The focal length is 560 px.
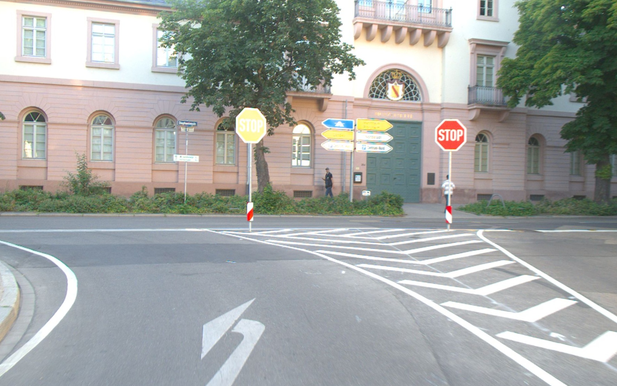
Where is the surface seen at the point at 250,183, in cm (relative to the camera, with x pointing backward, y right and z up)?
(-2946, -304, 47)

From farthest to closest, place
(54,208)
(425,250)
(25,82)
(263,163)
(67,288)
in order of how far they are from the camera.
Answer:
(25,82)
(263,163)
(54,208)
(425,250)
(67,288)

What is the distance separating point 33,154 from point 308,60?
14.4 meters

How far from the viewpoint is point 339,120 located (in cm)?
2500

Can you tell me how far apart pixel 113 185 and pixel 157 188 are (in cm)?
210

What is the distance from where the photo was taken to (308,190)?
98.3ft

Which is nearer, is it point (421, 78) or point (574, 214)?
point (574, 214)

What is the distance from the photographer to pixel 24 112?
2704 centimetres

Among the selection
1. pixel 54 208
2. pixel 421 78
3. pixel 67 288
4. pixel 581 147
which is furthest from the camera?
pixel 421 78

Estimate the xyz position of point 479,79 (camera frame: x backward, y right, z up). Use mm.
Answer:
(-32656, 10024, 6360)

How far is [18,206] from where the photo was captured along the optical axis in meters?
21.9

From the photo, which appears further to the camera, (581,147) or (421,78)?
(421,78)

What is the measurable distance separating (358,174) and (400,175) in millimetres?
2733

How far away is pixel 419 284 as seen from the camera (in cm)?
813

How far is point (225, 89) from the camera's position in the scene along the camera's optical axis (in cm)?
2529

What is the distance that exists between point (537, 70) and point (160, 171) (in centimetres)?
1923

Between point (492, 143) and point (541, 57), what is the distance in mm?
6559

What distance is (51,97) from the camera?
27108 millimetres

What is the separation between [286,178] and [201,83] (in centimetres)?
779

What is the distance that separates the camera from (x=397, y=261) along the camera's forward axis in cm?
1022

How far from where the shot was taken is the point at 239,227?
16.0 m

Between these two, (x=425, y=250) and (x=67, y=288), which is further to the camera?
(x=425, y=250)

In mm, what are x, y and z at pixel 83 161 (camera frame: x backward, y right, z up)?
(-23828, -9547, 1263)
